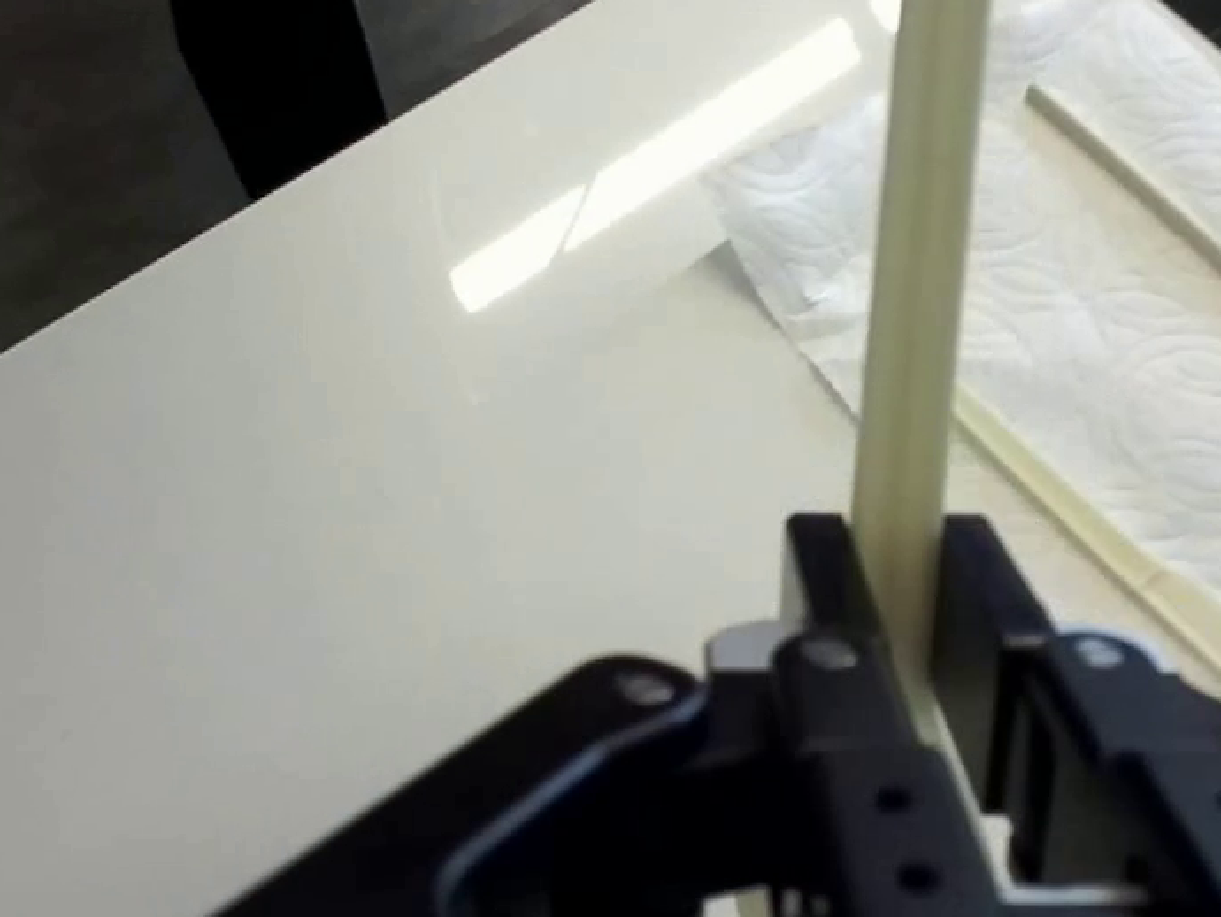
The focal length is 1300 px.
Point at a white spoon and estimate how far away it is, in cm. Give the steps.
Pixel: (924, 271)
Edge pixels: (868, 332), (958, 337)
Apparent size = sqrt((958 - 868)^2 + (337 - 332)^2) = 90 px
True size ≈ 1.0 cm
Distance from the camera = focal length * true size / apparent size = 1300 * 1.0 / 90 = 14.4 cm
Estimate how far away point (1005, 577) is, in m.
0.15
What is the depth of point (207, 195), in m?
1.44
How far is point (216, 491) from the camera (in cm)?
37.2
